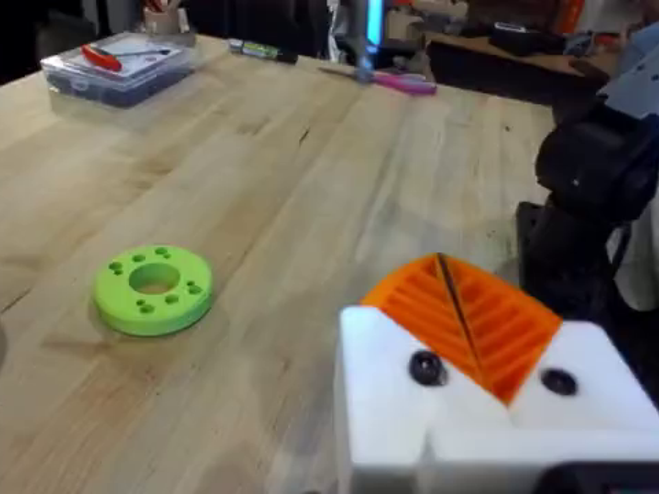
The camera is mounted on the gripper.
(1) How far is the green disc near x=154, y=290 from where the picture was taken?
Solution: about 15.5 inches
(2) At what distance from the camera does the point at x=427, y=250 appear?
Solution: about 19.3 inches
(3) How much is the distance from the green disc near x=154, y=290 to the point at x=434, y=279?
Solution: about 11.8 inches
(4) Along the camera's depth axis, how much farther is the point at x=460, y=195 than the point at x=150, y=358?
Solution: about 9.6 inches
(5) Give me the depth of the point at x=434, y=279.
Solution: about 5.8 inches
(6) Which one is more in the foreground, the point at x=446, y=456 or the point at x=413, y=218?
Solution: the point at x=446, y=456
